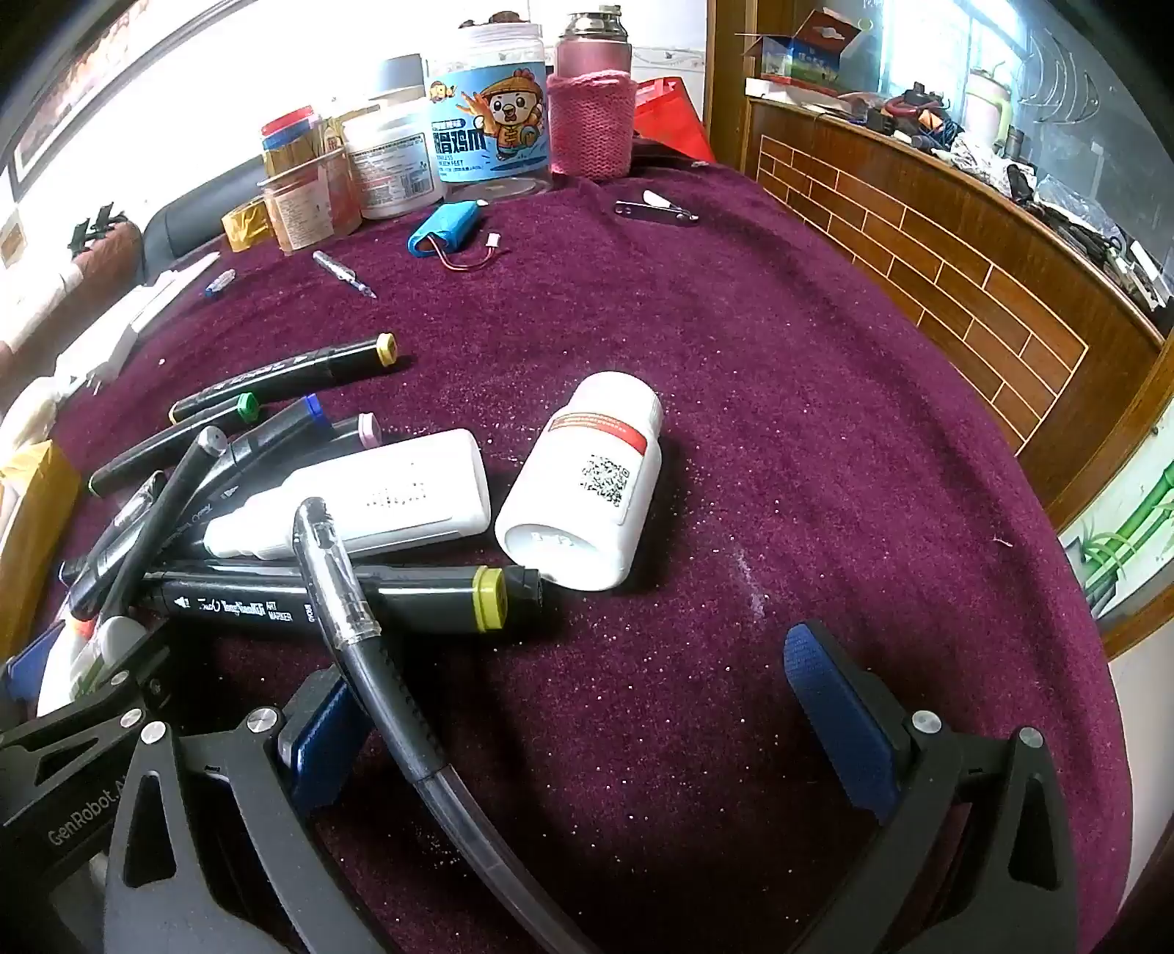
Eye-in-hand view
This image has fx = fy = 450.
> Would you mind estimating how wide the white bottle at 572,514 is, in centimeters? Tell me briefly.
Around 3.1 cm, I'd say.
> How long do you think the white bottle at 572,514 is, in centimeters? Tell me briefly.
Estimated 5.9 cm.
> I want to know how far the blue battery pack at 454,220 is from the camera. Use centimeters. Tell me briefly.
Estimated at 24.9 cm.
